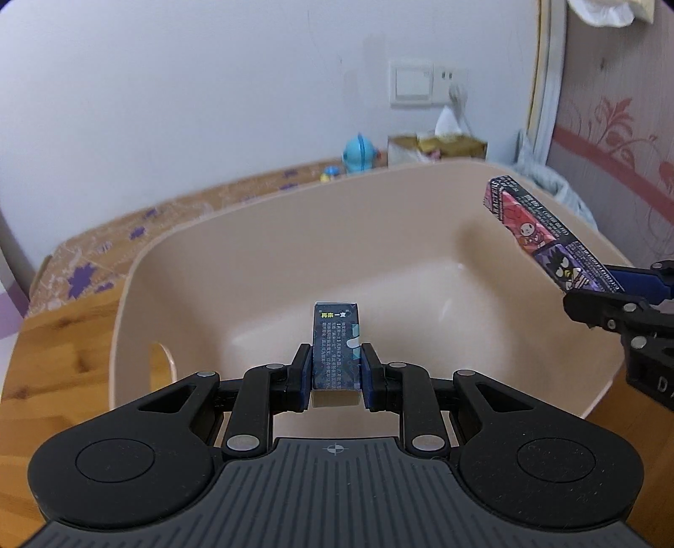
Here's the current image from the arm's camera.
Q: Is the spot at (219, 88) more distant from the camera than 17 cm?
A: yes
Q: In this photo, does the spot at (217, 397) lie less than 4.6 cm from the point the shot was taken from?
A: no
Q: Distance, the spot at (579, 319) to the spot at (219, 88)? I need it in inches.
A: Roughly 20.2 in.
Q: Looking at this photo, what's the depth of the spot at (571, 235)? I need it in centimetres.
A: Its depth is about 14.9 cm.
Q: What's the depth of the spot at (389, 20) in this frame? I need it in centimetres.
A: Somewhere near 39.0 cm.
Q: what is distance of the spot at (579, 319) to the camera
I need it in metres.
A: About 0.135 m from the camera.
